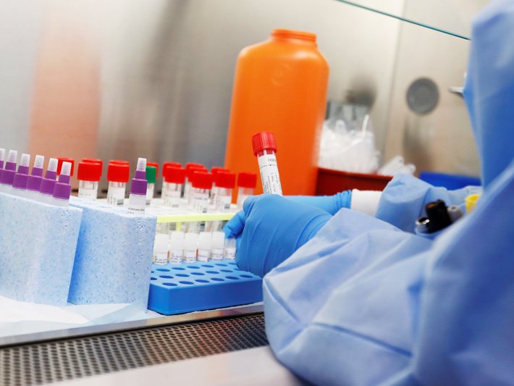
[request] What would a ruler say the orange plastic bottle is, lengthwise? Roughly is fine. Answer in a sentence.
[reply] The real-world length of the orange plastic bottle comes to approximately 267 millimeters.
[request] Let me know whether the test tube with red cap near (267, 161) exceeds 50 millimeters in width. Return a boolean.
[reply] false
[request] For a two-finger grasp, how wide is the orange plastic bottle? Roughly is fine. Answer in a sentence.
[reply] From the image, the width of the orange plastic bottle is estimated at 154 millimeters.
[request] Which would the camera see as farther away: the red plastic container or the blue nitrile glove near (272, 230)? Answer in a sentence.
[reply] In terms of distance to the camera, between the red plastic container and the blue nitrile glove near (272, 230) the larger belongs to the red plastic container.
